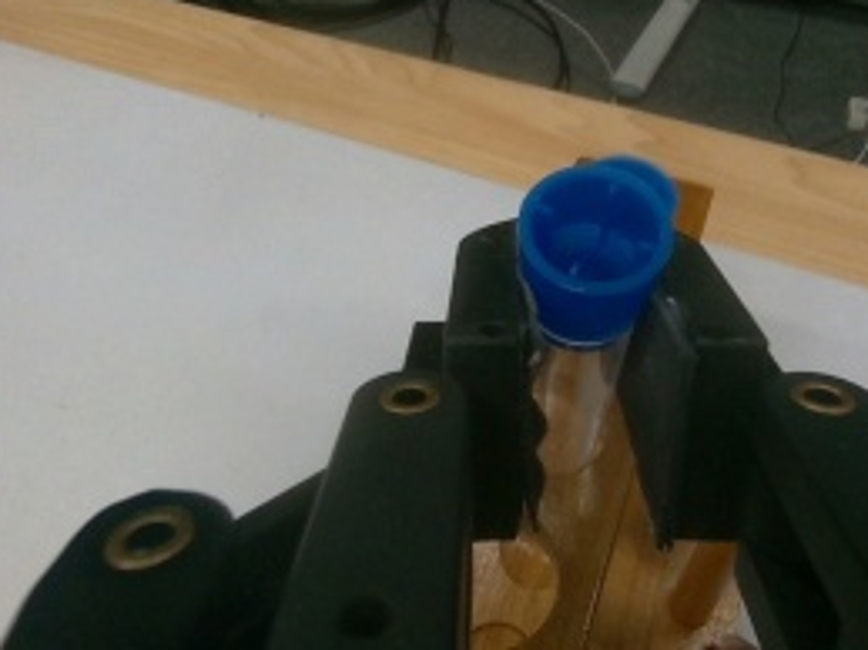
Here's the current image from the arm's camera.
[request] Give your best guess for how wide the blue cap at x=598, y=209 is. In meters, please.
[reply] 0.017 m.
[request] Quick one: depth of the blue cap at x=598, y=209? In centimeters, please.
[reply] 8.9 cm.
